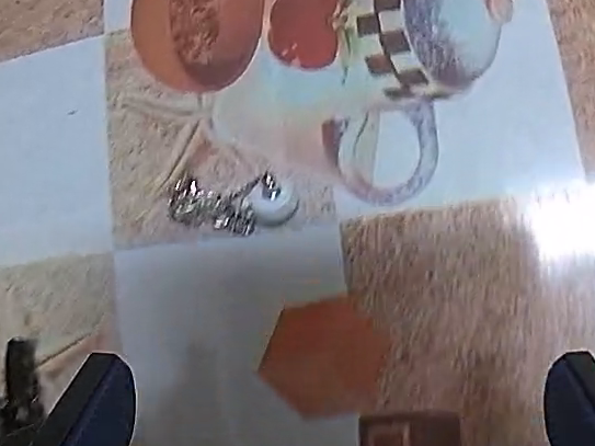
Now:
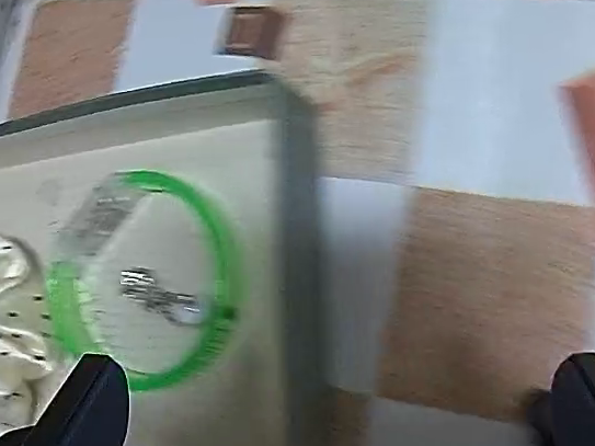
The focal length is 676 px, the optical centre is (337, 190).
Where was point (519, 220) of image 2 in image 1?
out of view
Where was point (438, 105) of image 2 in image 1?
out of view
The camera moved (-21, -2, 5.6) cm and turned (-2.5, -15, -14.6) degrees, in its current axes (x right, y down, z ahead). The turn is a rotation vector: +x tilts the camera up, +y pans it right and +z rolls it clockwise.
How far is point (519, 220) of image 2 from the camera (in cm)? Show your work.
Match in image 1: out of view, so can't triangulate
Estimated depth ≈ 19.4 cm
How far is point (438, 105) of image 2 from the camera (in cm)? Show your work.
Match in image 1: out of view, so can't triangulate
Estimated depth ≈ 21.0 cm
